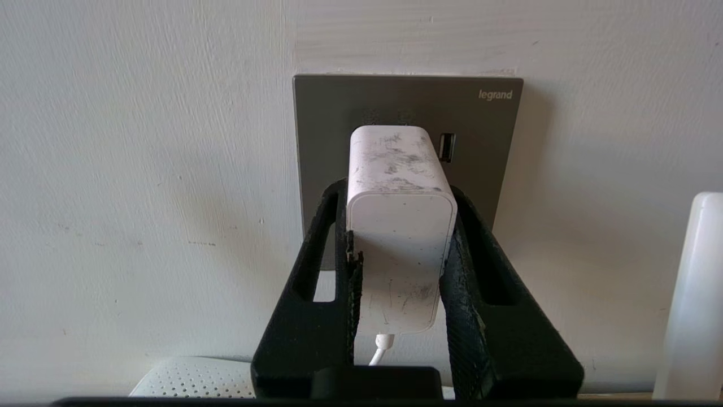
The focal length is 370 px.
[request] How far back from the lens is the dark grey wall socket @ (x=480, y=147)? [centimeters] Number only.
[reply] 15.5
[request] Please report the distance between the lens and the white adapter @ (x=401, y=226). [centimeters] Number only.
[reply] 10.3
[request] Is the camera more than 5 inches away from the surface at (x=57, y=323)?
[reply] Yes.
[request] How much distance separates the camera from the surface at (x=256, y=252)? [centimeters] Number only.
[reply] 18.4
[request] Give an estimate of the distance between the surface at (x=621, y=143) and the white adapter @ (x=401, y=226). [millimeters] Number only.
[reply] 126
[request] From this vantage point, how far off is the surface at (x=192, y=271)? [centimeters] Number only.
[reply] 18.8
